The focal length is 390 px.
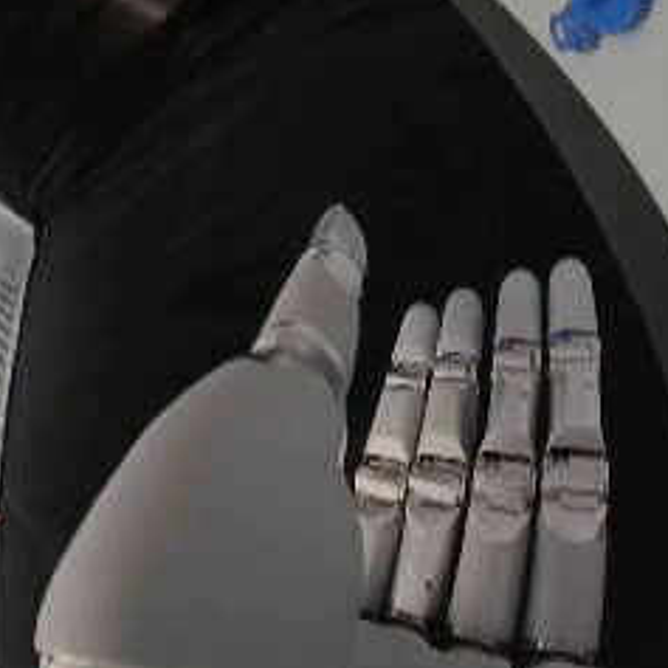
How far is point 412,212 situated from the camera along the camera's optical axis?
0.72 meters

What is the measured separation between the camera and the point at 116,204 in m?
1.25

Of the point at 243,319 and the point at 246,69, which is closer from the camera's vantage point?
the point at 243,319

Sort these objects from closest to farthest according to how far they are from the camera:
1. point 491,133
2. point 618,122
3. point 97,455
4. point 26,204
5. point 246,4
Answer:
point 618,122 < point 491,133 < point 97,455 < point 246,4 < point 26,204

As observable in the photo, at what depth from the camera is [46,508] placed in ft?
3.09

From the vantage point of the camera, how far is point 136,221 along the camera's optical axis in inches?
45.08

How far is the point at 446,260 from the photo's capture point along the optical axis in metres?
0.66

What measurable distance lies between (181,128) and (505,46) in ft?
3.97

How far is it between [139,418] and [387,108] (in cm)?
83.5

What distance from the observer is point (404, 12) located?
3.008 ft

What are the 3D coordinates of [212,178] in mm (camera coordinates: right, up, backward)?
(-334, 355, -1020)

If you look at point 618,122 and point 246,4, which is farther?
point 246,4

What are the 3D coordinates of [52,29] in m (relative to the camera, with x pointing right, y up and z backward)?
(-1.003, 0.946, -1.029)

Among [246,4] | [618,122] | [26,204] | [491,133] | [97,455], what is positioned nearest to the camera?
[618,122]

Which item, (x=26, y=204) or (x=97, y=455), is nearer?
(x=97, y=455)

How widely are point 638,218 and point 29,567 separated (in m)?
1.53

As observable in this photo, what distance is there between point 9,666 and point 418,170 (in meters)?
1.77

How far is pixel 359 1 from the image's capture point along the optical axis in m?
1.01

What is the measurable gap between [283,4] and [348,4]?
0.945 feet

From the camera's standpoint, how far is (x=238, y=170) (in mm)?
981

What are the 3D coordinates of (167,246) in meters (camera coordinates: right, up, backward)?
(-0.466, 0.208, -1.019)

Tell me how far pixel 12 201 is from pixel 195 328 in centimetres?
156.5

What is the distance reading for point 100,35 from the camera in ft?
3.64
